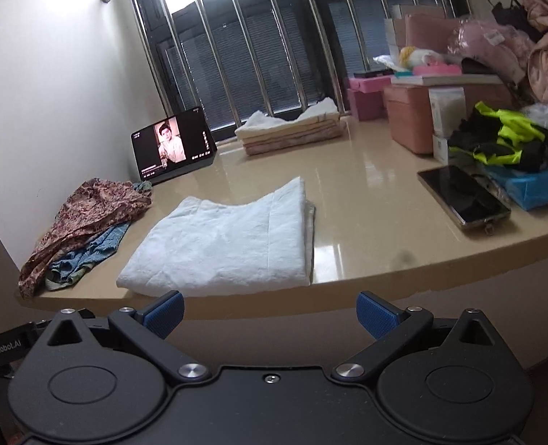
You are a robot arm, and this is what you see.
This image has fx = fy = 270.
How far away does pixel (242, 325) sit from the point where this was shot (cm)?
29 centimeters
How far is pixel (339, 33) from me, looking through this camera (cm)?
82 centimeters
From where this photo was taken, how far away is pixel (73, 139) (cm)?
62 centimeters
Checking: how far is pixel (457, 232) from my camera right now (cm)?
25 centimeters
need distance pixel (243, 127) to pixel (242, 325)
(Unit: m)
0.59 meters
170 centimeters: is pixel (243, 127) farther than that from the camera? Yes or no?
no
